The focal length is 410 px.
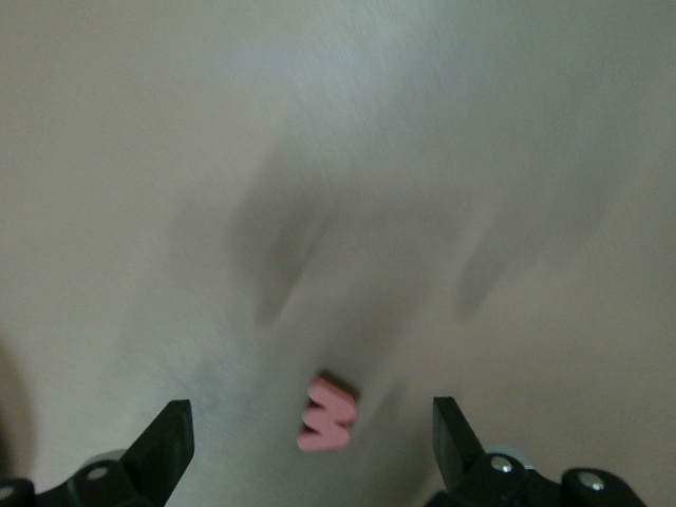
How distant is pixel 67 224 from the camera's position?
18.5 cm

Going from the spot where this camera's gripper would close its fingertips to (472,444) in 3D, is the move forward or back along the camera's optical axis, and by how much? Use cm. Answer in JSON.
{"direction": "back", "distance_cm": 4.8}

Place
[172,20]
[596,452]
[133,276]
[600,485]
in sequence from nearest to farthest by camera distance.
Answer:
[600,485], [172,20], [133,276], [596,452]

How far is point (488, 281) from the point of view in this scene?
0.631ft

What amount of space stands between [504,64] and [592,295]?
0.114 meters

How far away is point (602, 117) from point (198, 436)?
244 mm

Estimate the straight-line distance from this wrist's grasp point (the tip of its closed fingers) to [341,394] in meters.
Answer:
0.037

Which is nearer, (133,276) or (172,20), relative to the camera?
(172,20)

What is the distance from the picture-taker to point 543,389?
20.3 cm

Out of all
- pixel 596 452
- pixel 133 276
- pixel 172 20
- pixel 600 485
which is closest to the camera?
pixel 600 485

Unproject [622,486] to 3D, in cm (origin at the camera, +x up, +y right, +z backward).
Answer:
(-5.4, 6.5, -9.4)

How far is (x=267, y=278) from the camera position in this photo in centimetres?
19.1

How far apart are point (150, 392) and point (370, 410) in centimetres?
11.0

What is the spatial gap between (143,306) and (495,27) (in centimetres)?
20.1

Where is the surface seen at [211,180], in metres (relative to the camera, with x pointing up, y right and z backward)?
(0.033, -0.057, -0.182)

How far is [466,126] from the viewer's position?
17.9 cm

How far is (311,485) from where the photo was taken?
0.213 m

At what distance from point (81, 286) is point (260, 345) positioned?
0.088 metres

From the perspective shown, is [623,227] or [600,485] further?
[623,227]

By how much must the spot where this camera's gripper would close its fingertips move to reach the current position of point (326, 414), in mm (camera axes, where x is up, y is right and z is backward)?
(-17, 4, -32)

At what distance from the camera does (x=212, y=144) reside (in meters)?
0.179

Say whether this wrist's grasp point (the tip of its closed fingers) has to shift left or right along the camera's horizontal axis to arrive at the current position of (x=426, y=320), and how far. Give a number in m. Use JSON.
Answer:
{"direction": "right", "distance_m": 0.052}

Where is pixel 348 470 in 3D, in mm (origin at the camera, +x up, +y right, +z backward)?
(-112, 4, -211)

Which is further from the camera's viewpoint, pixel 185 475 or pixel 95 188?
pixel 185 475

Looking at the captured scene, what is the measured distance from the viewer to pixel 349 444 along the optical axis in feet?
0.684

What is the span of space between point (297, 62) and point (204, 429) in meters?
0.181

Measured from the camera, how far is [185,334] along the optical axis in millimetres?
196
